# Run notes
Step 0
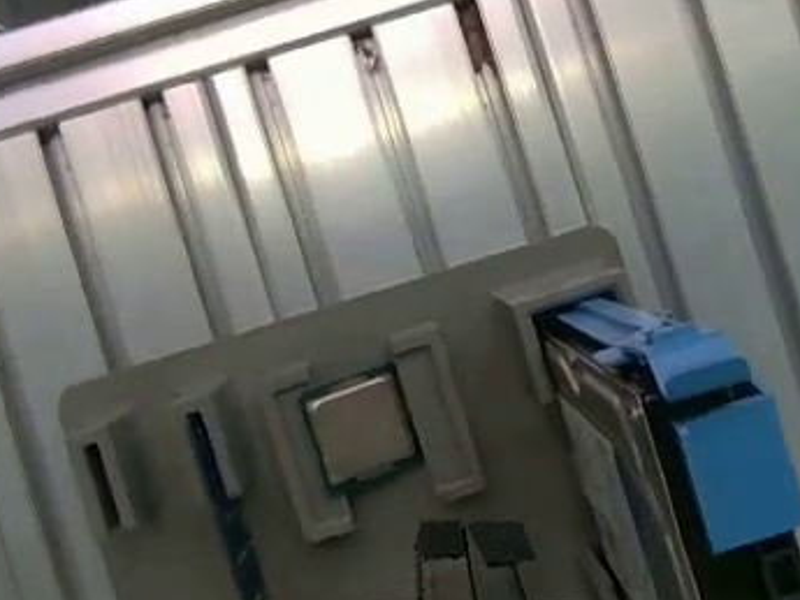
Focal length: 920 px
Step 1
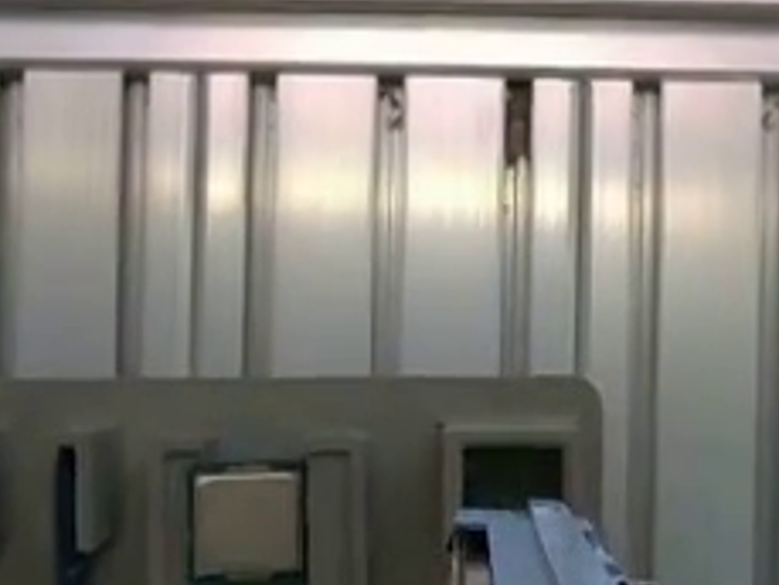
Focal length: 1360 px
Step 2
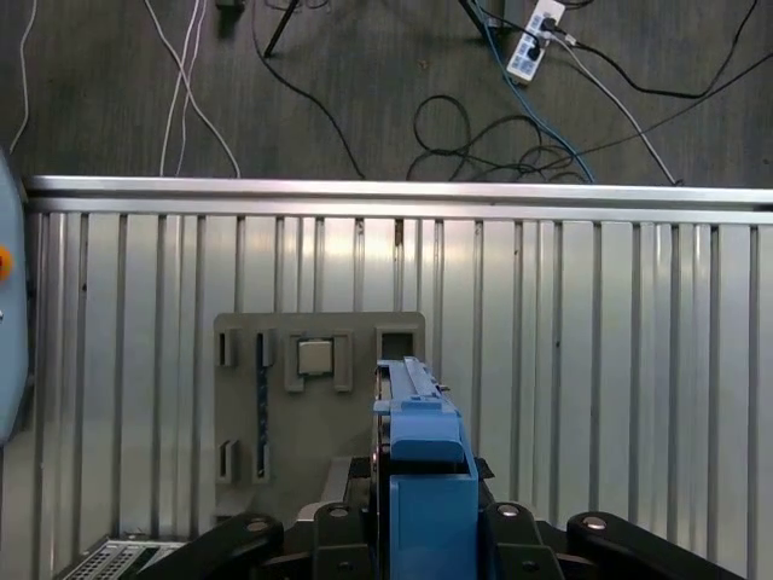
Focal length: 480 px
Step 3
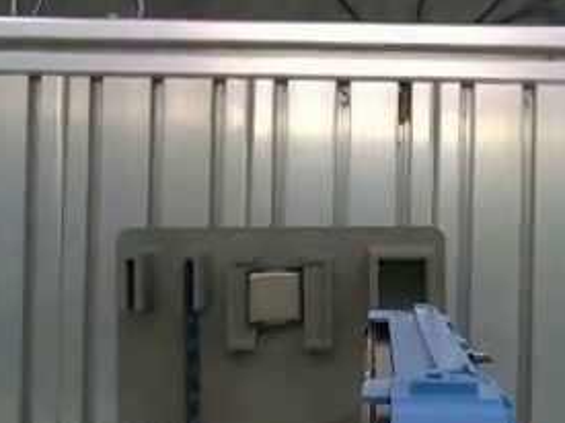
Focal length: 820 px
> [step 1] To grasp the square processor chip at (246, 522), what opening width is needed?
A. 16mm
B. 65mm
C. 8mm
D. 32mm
D
